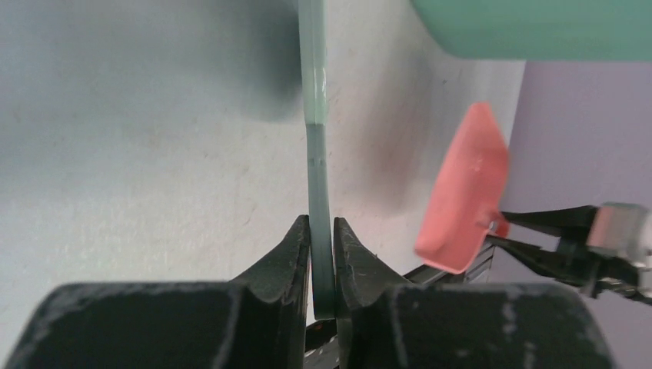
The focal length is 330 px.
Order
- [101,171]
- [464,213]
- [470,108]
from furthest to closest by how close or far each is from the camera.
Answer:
[464,213] > [470,108] > [101,171]

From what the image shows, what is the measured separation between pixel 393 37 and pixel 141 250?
0.891 ft

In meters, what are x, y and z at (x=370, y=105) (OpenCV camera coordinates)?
(0.039, -0.074, 0.305)

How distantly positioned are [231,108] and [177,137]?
0.123 ft

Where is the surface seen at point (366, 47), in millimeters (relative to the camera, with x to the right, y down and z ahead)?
(33, -119, 283)

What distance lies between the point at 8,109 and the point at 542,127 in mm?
808

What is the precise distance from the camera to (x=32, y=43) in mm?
131

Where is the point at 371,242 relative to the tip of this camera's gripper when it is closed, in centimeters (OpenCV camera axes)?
(4.9, 4.4, 20.8)

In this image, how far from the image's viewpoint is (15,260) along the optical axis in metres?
0.141

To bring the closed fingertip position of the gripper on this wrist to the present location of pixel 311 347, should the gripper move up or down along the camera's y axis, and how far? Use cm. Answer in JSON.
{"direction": "down", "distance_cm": 13.7}

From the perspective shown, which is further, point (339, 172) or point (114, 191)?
point (339, 172)

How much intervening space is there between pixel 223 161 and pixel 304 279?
0.453ft

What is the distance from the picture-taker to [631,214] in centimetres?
24.3

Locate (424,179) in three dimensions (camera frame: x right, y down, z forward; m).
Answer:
(0.122, -0.008, 0.420)

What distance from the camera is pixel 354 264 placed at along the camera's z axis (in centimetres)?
9.0

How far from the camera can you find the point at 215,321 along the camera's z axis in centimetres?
3.3

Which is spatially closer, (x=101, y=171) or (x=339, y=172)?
(x=101, y=171)

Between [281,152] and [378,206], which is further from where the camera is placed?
[378,206]

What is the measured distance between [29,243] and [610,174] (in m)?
0.822

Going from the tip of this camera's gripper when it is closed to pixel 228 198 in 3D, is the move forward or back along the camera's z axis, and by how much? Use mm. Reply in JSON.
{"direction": "forward", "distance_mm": 63}

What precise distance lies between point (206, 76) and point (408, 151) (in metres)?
0.249

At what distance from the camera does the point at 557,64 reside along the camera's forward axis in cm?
66.4

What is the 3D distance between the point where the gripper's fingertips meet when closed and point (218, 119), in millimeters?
98

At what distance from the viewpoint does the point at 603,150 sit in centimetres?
62.5

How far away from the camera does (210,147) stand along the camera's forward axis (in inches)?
7.73

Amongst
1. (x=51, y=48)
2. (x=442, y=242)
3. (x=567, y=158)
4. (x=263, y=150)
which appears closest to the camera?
(x=51, y=48)

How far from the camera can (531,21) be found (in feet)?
0.899
